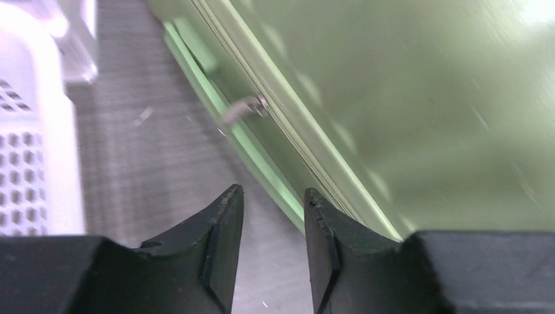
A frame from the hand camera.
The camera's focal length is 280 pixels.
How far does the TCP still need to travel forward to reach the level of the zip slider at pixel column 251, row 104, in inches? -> About 2.0 in.
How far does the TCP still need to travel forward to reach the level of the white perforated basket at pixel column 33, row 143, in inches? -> About 3.1 in.
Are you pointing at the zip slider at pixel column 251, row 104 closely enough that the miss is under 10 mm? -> No.
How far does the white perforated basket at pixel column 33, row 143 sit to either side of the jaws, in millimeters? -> Left: 202 mm.
